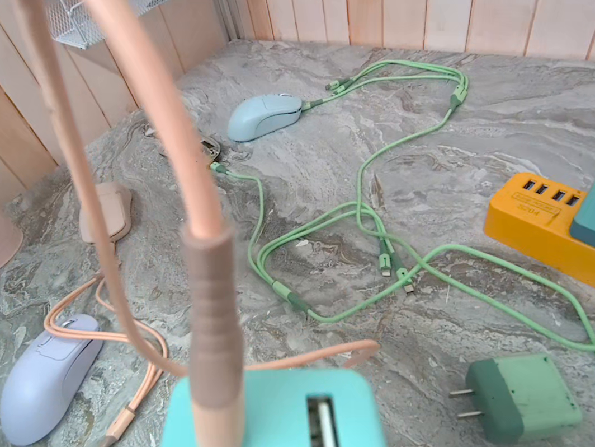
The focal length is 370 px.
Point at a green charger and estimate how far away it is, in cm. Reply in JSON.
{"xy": [522, 397], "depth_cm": 21.5}
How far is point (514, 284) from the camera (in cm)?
28.8
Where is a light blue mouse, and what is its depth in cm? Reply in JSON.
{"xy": [261, 115], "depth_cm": 50.3}
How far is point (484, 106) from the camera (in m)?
0.432
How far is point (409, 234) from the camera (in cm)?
34.4
